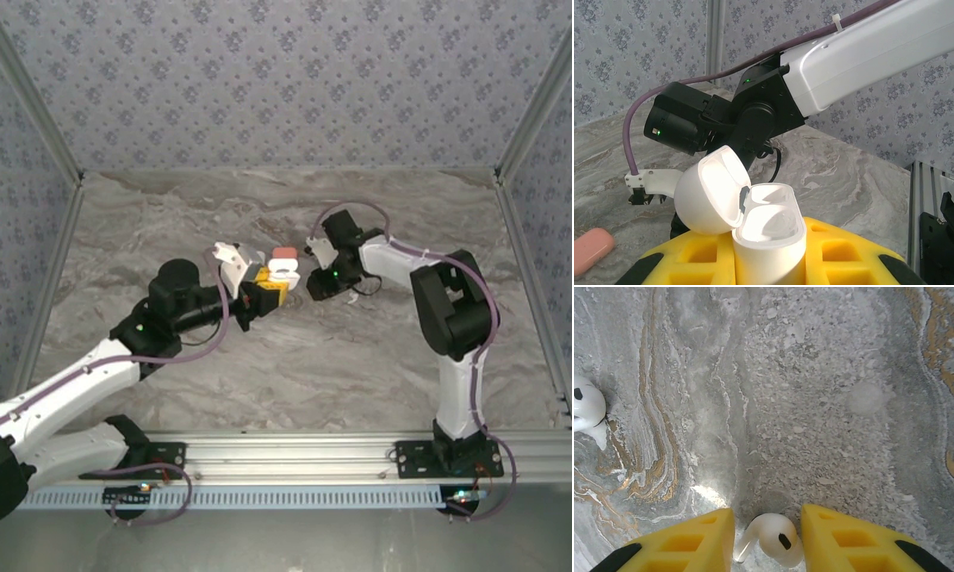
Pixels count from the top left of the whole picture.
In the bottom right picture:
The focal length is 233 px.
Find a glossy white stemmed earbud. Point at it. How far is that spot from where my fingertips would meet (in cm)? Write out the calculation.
Where the fingertips would meet: pixel (767, 517), depth ≈ 9.4 cm
Glossy white stemmed earbud: pixel (774, 538), depth ≈ 8.8 cm
Ahead = object depth - fingertip depth = 8.8 - 9.4 = -0.6 cm
Right of the fingertips ≈ 0.3 cm
Down from the fingertips ≈ 0.6 cm
Total distance = √(ahead² + right² + down²) = √((-0.6)² + 0.3² + 0.6²) = 0.9 cm
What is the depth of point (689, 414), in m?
0.101
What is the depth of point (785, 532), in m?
0.089
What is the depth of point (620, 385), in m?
0.108
